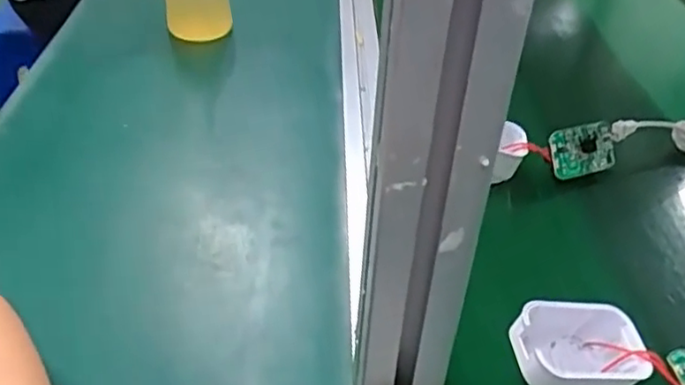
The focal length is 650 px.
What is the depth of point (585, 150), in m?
0.52
